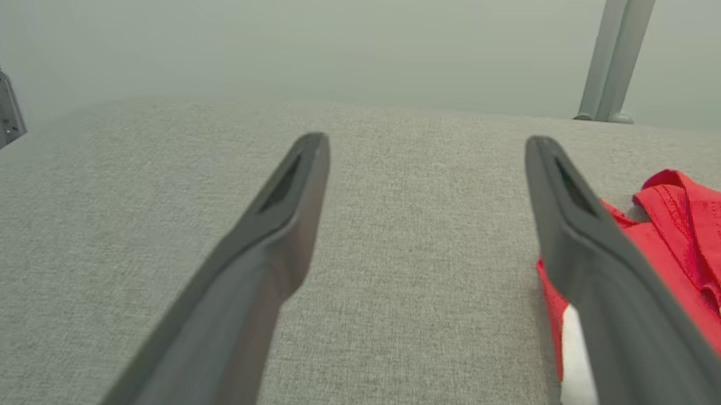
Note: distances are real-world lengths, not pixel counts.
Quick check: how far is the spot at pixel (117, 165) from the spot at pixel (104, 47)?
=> 52.6 cm.
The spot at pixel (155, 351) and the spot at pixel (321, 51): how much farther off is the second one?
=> 68.7 cm.
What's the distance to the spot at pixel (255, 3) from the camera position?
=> 72.2 cm.
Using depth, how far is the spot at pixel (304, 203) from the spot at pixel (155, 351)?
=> 3.4 cm.
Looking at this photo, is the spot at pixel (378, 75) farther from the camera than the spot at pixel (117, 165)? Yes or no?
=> Yes.
